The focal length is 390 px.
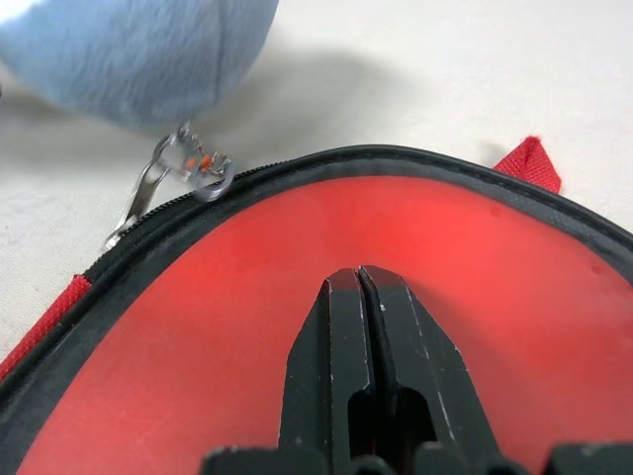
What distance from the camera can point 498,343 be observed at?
0.100 m

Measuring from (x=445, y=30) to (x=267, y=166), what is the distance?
5.71 inches

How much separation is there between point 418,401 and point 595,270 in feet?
0.274

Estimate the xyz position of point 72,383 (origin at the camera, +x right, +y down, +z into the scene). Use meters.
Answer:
(-0.058, 0.035, 0.093)

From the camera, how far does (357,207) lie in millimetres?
119

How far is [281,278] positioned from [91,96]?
0.065 m

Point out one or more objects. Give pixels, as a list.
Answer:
- metal ring (194, 167)

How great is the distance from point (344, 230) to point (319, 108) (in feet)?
0.264

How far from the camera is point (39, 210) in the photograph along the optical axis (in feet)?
0.492

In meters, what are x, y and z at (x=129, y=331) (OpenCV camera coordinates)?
(-0.047, 0.024, 0.099)

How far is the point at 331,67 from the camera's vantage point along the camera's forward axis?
0.617 ft

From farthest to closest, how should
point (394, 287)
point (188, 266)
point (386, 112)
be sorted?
1. point (386, 112)
2. point (188, 266)
3. point (394, 287)

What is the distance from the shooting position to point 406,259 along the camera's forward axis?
0.363ft

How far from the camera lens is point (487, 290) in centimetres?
10.7

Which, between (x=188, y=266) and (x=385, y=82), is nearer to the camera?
(x=188, y=266)

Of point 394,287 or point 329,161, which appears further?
point 329,161

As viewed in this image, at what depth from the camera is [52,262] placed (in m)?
0.137

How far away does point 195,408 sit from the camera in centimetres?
9.0
